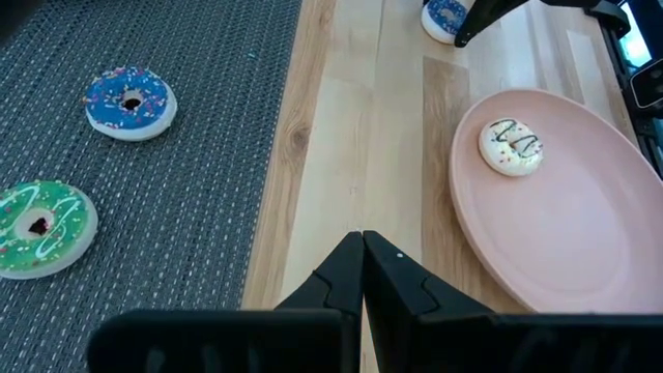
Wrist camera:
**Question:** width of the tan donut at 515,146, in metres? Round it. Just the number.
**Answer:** 0.05

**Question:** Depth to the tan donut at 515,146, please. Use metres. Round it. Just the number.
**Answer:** 0.27

